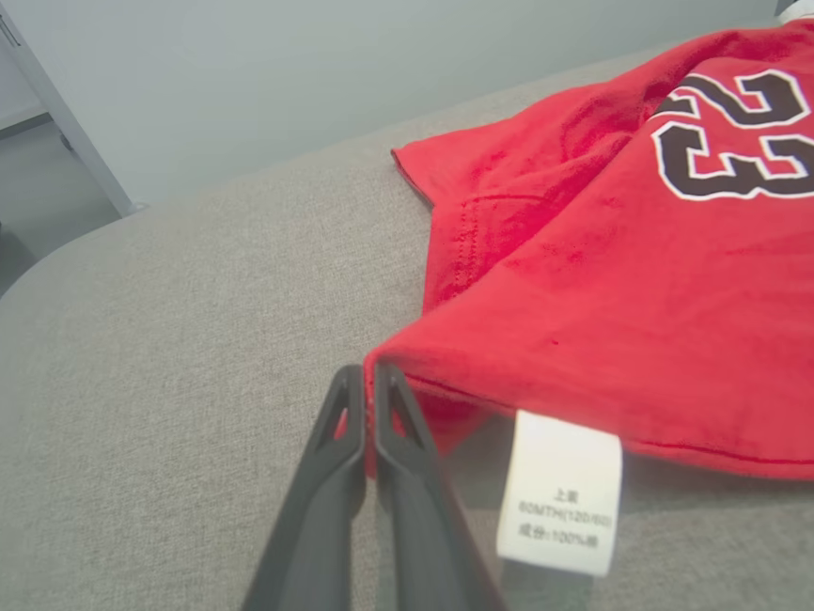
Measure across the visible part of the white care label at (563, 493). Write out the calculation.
Physical span: about 2.3 cm
Endpoints: (507, 484), (617, 503)
Span in the image = sqrt((617 - 507)^2 + (503 - 484)^2) = 112 px
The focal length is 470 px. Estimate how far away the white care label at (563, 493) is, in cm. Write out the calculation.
Distance from the camera = focal length * physical span / span in the image = 470 * 2.3 / 112 = 9.7 cm
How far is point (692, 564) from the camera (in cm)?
11.9
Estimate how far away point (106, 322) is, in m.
0.267
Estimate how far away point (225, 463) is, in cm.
17.4
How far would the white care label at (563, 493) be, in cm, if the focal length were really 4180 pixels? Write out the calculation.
Distance from the camera = focal length * physical span / span in the image = 4180 * 2.3 / 112 = 85.8 cm
